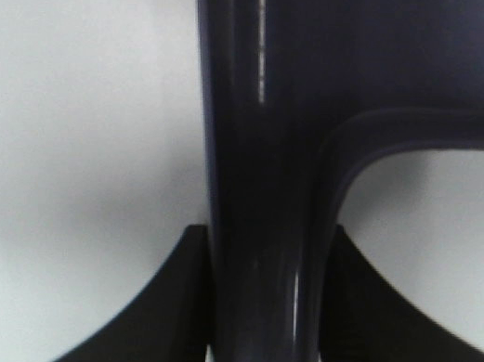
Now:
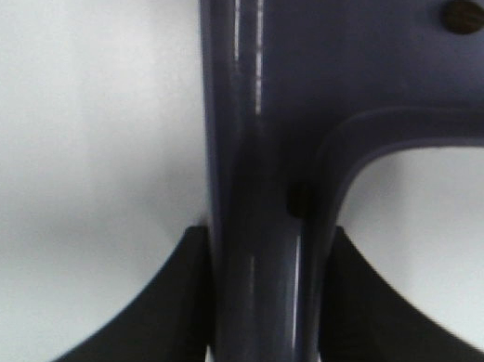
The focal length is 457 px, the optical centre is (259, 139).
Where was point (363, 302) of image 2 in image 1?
on the gripper
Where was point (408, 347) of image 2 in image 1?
on the gripper
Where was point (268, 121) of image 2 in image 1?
moved
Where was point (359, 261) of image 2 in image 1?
on the gripper
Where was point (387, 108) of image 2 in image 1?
moved
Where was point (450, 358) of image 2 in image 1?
on the gripper
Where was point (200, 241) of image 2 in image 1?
on the gripper
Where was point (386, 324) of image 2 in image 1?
on the gripper
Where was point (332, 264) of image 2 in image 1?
on the gripper
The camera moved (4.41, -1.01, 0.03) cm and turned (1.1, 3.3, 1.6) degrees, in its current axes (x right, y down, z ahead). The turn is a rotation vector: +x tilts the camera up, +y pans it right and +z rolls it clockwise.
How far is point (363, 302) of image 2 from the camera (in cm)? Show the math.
Match in image 1: it moves with the camera, so can't triangulate
Estimated depth ≈ 8.2 cm
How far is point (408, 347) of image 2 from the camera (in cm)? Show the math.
Match in image 1: it moves with the camera, so can't triangulate
Estimated depth ≈ 6.8 cm
